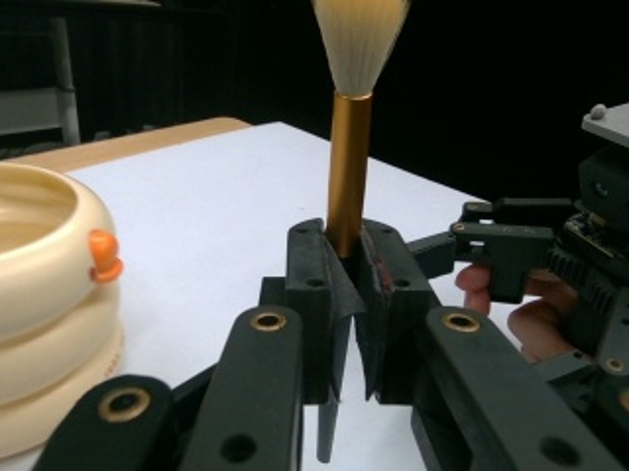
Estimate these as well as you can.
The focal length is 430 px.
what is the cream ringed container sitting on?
on the white surface
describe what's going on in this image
A black gripper holds a brush with a gold ferrule and pale bristles pointing up, over a white surface with a cream ringed container on the left and a hand by another black mechanism on the right.
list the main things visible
brush, black gripper, cream container, white tabletop, hand, second black mechanism
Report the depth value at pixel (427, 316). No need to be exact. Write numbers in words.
Seventy-four millimetres
